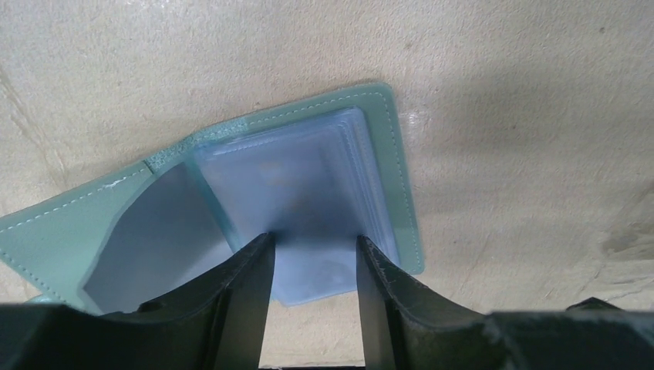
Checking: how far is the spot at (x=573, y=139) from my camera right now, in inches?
5.4
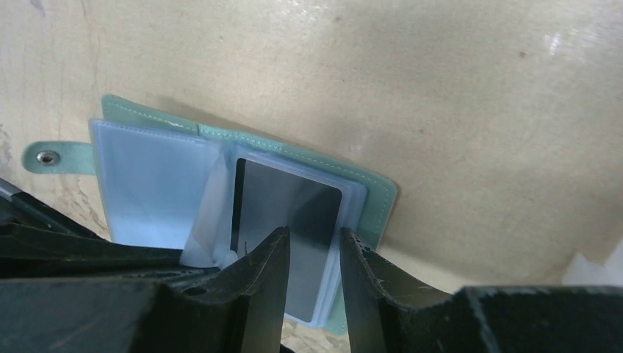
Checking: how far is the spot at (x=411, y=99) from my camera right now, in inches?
5.0
